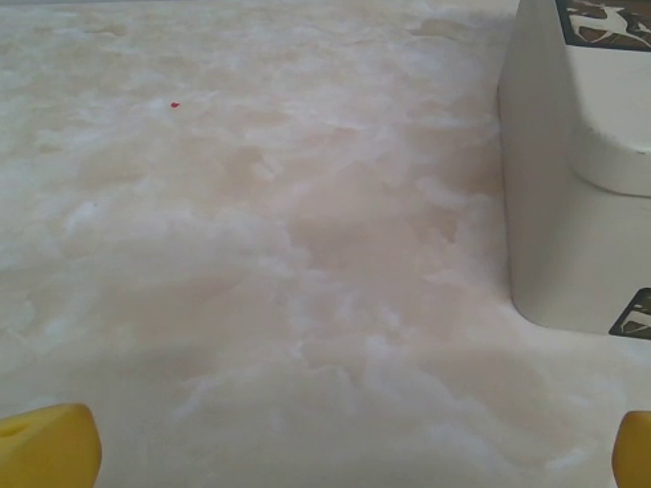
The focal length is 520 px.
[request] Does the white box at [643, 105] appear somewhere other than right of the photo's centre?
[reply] no
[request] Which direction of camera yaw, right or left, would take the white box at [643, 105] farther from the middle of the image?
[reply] left
